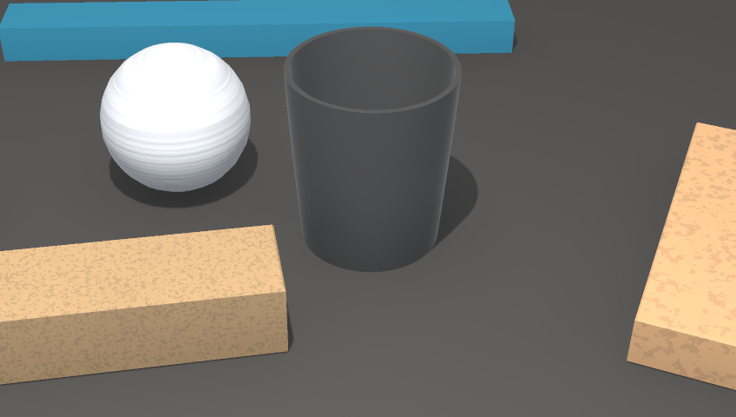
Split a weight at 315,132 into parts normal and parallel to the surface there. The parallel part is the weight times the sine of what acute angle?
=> 86°
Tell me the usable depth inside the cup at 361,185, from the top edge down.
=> 7.7 cm
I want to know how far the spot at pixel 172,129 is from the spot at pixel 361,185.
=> 8.9 cm
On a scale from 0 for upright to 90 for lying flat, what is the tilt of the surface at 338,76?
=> 4°
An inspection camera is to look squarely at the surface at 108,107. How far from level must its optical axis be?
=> 26°
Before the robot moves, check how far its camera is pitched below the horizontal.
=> 36°
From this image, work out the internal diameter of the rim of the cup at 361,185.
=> 6.6 cm
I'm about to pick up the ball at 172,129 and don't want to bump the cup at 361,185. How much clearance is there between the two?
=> 2.9 cm
